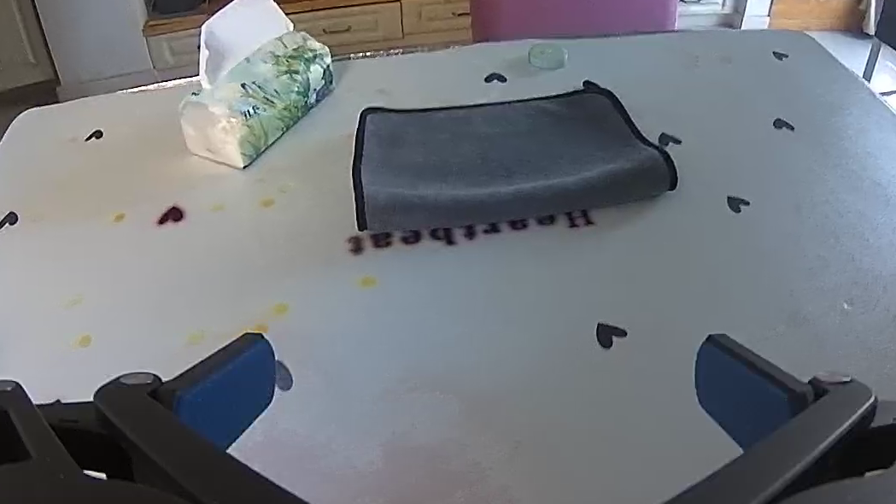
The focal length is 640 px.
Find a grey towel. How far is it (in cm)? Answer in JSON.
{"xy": [475, 163], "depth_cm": 62.3}
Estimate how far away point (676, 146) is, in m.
0.676
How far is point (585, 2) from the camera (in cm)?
214.3
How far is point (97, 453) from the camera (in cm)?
8.4
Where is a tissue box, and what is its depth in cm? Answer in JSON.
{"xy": [232, 120], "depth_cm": 60.7}
